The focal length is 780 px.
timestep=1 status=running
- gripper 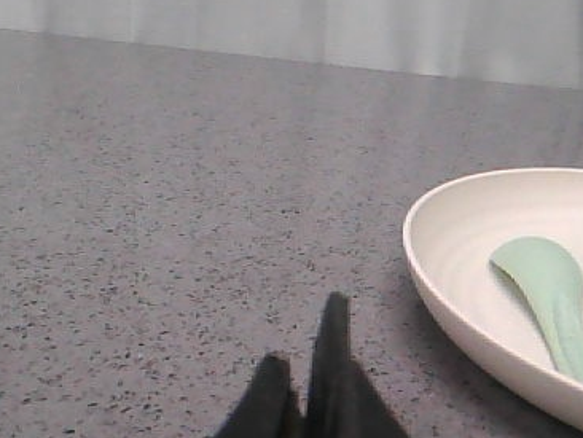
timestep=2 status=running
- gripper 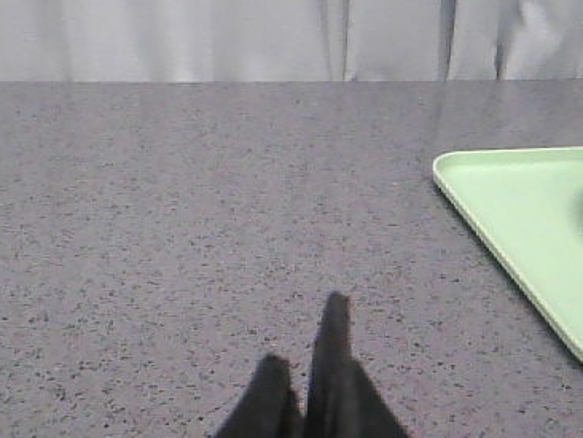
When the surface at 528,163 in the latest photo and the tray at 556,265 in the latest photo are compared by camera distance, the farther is the surface at 528,163 in the latest photo.
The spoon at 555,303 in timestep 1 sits 30.2 cm from the camera.
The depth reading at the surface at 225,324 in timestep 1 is 29.6 cm.
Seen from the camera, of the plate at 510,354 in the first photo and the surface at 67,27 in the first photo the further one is the surface at 67,27 in the first photo.
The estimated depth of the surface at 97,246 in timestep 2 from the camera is 48.0 cm.
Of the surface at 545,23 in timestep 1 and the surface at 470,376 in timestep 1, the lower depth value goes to the surface at 470,376 in timestep 1.
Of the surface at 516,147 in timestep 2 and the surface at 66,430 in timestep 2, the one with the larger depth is the surface at 516,147 in timestep 2.
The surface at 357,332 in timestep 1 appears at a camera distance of 29.8 cm.
